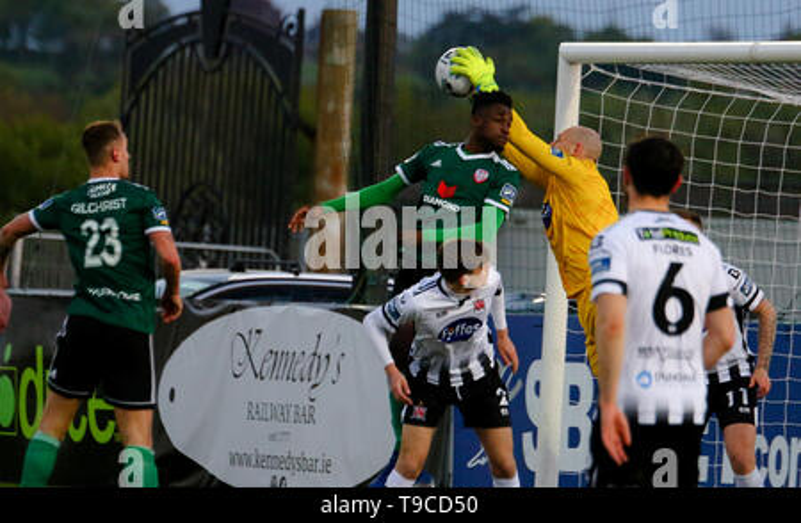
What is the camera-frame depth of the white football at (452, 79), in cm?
1728.1
